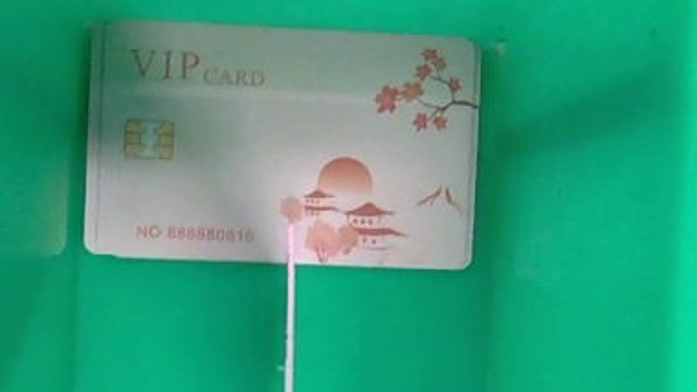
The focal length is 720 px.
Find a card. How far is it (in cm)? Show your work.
Location: (233, 132)
Edges: (88, 137), (475, 153)
Apparent span = sqrt((475 - 88)^2 + (153 - 137)^2) = 387 px
True span ≈ 9.0 cm
Distance = focal length * true span / apparent span = 720 * 9.0 / 387 = 16.7 cm
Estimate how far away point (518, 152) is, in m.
0.158
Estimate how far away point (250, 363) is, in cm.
17.3
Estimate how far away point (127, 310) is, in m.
0.171
